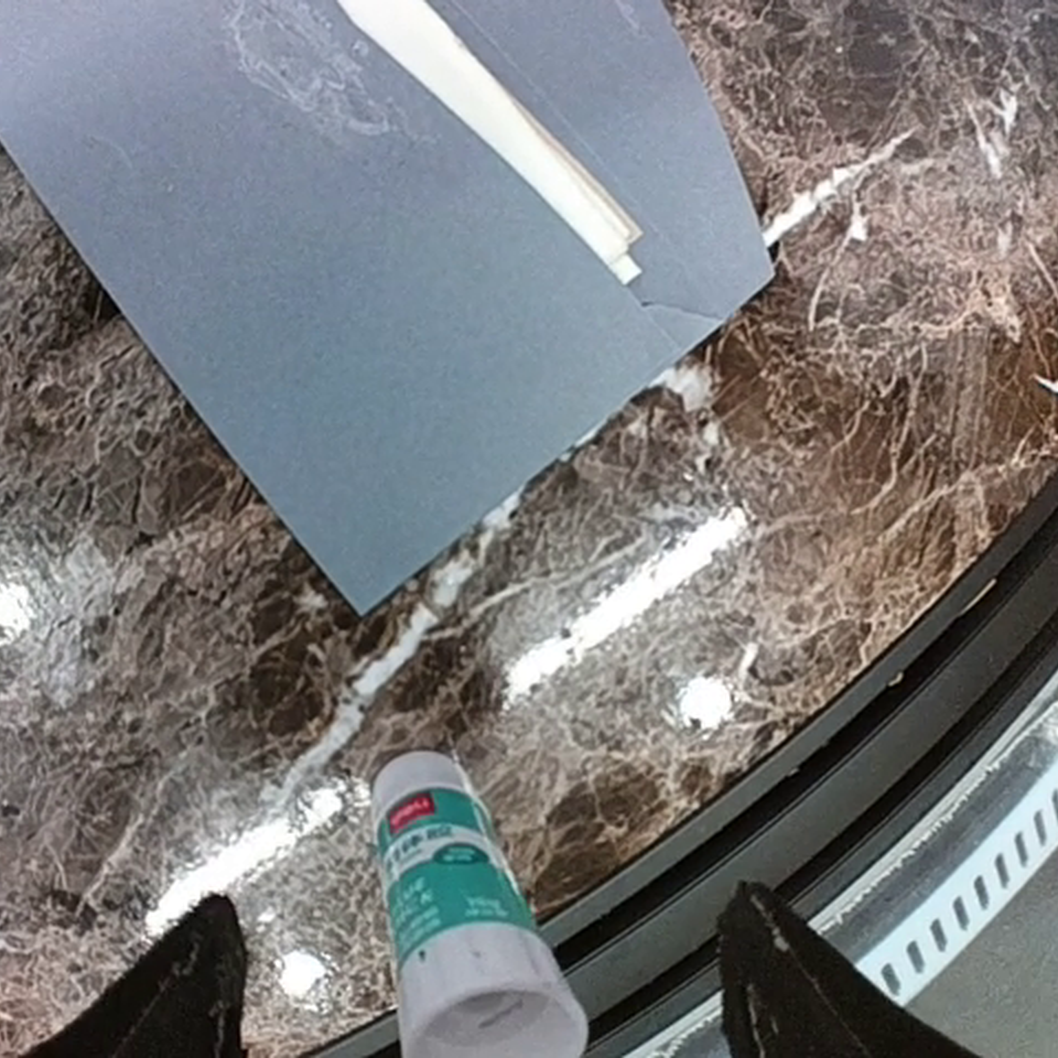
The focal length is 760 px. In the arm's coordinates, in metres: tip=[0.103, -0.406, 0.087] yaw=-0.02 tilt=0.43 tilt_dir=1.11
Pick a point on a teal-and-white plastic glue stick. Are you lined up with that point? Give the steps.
Teal-and-white plastic glue stick: at (483, 992)
Going straight down, the gripper lands at: (486, 933)
Error right in the image ≈ -0.002 m
Error up in the image ≈ -0.003 m
Image right, in the arm's axes = (cos(yaw), sin(yaw)) = (cos(-0.02), sin(-0.02)) = (1.000, -0.020)
Image up, in the arm's axes = (-sin(yaw), cos(yaw)) = (0.020, 1.000)
Move = error right × image right + error up × image up = -0.002 × (1.000, -0.020) + (-0.003) × (0.020, 1.000) = (-0.002, -0.003) m
Goal = tip + move = (0.103, -0.406) + (-0.002, -0.003) = (0.101, -0.409) m
Length of the move = √((-0.002)² + (-0.003)²) = 0.004 m
Lined up (within 0.02 m)? 0.004 < 0.02, so yes
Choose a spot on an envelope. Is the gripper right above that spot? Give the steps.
Envelope: at (402, 292)
Going straight down, the gripper lands at: (486, 933)
Error right in the image ≈ -0.002 m
Error up in the image ≈ 0.104 m
Image right, in the arm's axes = (cos(yaw), sin(yaw)) = (cos(-0.02), sin(-0.02)) = (1.000, -0.020)
Image up, in the arm's axes = (-sin(yaw), cos(yaw)) = (0.020, 1.000)
Move = error right × image right + error up × image up = -0.002 × (1.000, -0.020) + 0.104 × (0.020, 1.000) = (0.000, 0.104) m
Goal = tip + move = (0.103, -0.406) + (0.000, 0.104) = (0.103, -0.302) m
Length of the move = √(0.000² + 0.104²) = 0.104 m
Lined up (within 0.02 m)? 0.104 ≥ 0.02, so no
